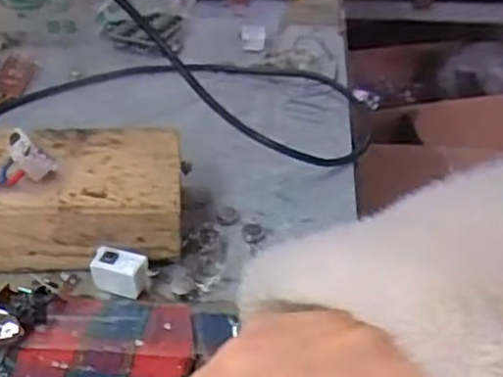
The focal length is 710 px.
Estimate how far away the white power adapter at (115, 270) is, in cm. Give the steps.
Edge pixels: (89, 265), (148, 280)
Physical span ≈ 2.9 cm
Apparent span = √((148 - 89)² + (280 - 265)²) = 61 px
Depth = focal length × physical span / apparent span = 710 × 2.9 / 61 = 33.8 cm
